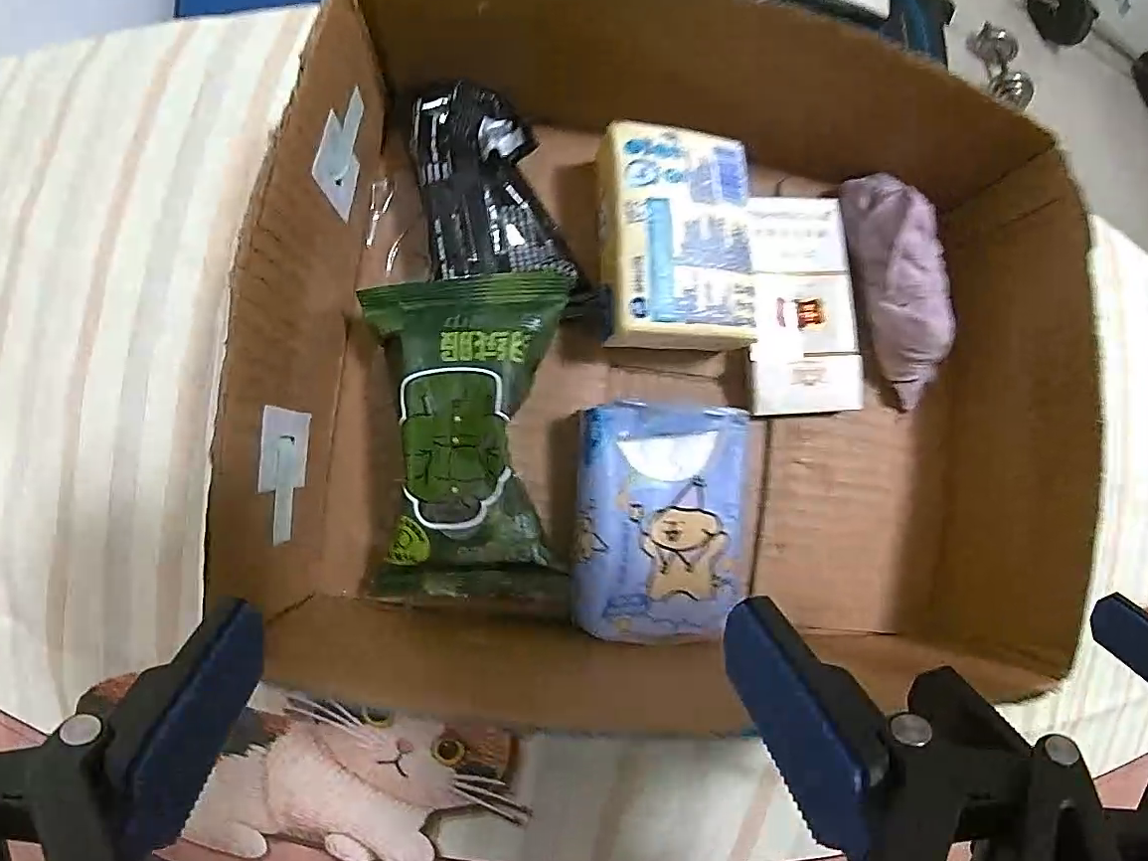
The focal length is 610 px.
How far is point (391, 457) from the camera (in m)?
0.27
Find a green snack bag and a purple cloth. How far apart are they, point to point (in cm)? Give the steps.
Green snack bag: at (467, 342), depth ≈ 22.4 cm
Purple cloth: at (898, 261), depth ≈ 22.4 cm
Offset in the image plane ≈ 19.7 cm
Depth offset = 22.4 - 22.4 = 0.0 cm
Total distance = √(offset in the image plane² + depth offset²) = √(19.7² + 0.0²) = 19.7 cm
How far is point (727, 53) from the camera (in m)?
0.20
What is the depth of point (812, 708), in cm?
7.5
